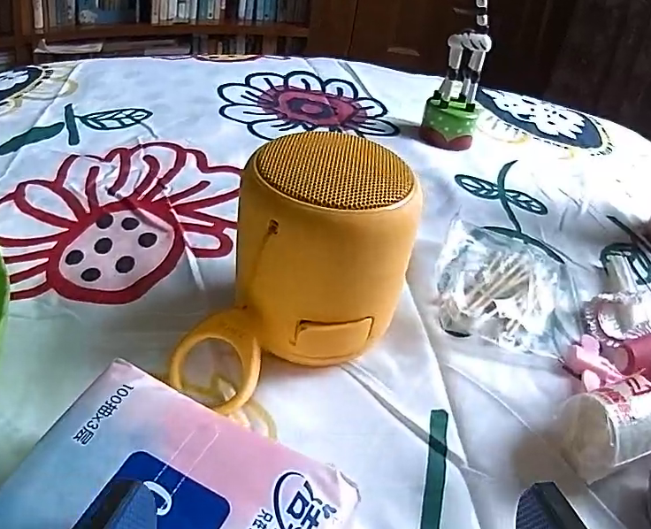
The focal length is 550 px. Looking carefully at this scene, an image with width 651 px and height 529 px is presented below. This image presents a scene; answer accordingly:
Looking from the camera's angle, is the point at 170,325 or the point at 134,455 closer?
the point at 134,455

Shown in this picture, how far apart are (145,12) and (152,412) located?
56.03 inches

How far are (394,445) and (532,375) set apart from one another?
8.5 centimetres

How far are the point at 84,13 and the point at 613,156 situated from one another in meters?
1.34

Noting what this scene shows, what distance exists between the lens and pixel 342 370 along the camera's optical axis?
0.763ft

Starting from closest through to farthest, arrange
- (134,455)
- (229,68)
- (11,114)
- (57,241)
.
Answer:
(134,455) → (57,241) → (11,114) → (229,68)

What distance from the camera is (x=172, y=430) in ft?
0.46

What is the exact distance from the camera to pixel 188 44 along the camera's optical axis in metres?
1.36

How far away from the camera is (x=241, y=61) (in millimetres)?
525

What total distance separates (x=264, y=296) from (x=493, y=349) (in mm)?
118

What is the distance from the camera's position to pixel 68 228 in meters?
0.28

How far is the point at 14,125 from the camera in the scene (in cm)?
38.3

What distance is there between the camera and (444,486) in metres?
0.19

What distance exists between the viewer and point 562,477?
0.656ft

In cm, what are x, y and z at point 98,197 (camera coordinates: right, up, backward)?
(-13.6, 4.3, -30.7)

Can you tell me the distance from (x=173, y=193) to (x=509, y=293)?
0.20m

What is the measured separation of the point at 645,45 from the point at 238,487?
61.50 inches

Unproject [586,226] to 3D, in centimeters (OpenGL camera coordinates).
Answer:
(19.1, 3.3, -36.7)

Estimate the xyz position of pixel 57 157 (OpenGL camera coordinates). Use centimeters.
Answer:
(-18.5, 7.9, -34.2)

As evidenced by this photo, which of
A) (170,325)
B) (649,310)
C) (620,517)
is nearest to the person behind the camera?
(620,517)

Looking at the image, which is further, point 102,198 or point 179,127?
point 179,127

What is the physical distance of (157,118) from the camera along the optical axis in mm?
402

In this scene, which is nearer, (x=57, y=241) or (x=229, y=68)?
(x=57, y=241)
